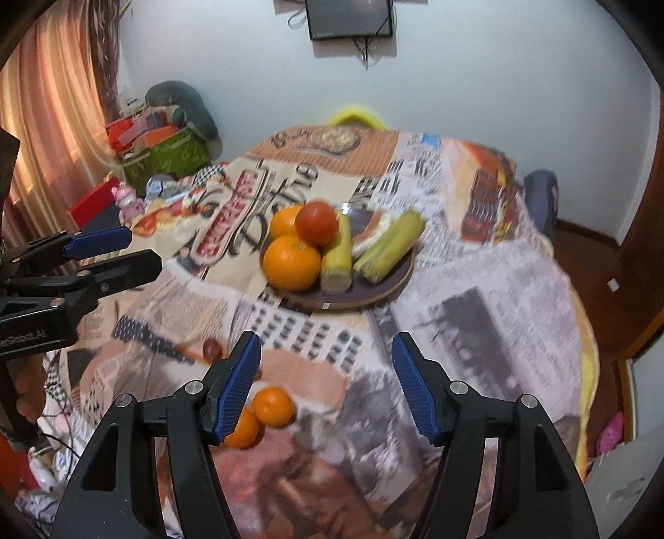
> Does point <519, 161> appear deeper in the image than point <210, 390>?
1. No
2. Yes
2
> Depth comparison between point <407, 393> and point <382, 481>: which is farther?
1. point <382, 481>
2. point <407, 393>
1
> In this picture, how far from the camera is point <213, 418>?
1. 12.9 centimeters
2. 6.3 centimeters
2
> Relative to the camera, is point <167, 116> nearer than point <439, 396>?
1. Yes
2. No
2
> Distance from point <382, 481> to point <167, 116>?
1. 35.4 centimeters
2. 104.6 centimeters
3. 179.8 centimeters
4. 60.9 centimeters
3
